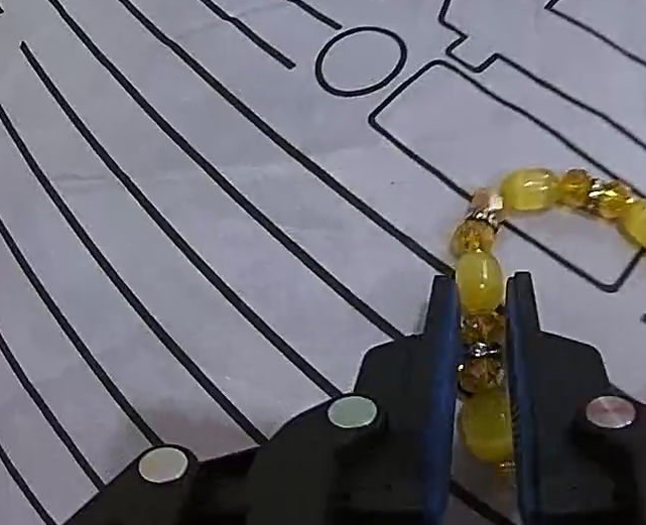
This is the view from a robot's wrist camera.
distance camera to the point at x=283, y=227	0.150 metres
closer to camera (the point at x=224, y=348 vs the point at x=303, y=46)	The point at x=224, y=348
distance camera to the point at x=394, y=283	0.140 metres
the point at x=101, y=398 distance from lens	0.141 metres
